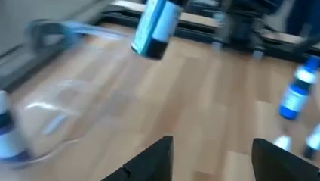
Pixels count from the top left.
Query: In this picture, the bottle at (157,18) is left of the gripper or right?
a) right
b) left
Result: b) left
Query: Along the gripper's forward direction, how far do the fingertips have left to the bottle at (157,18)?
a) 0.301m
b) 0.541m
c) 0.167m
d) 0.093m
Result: c) 0.167m
